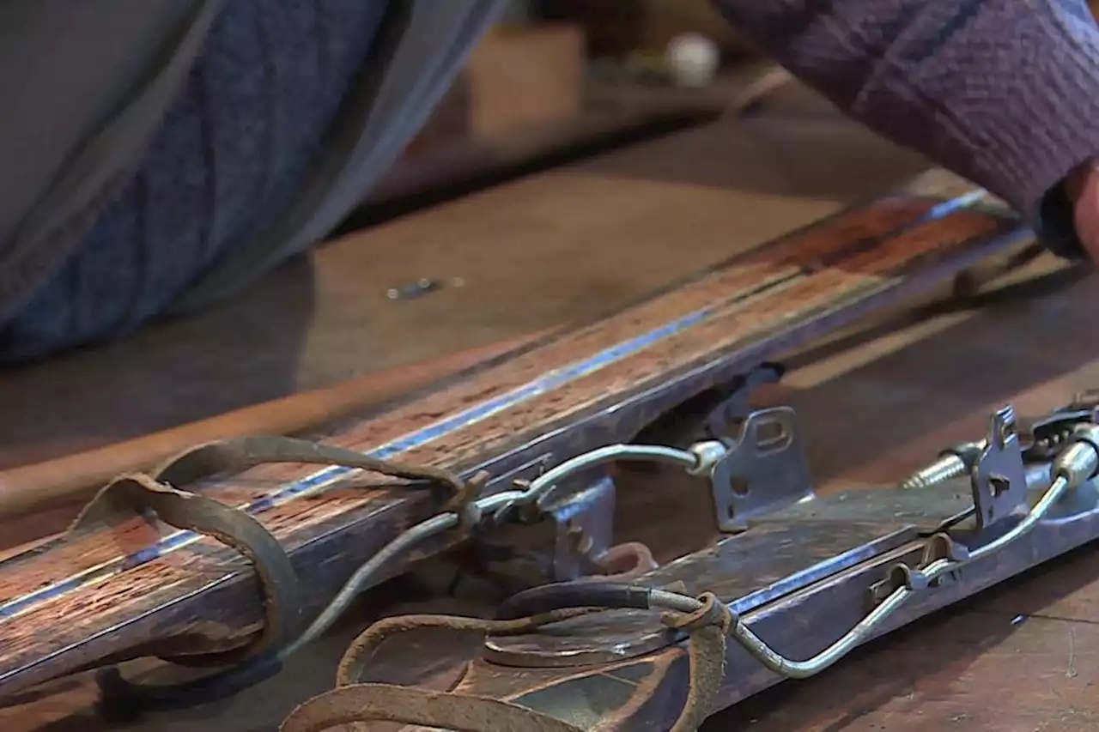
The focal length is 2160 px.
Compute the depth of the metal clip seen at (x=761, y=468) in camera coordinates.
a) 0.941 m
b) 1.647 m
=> a) 0.941 m
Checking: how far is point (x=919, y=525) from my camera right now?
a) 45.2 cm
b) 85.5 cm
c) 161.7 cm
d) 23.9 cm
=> b) 85.5 cm
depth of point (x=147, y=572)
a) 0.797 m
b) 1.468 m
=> a) 0.797 m
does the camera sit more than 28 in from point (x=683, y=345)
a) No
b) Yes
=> b) Yes
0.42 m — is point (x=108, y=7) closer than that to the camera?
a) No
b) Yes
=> a) No
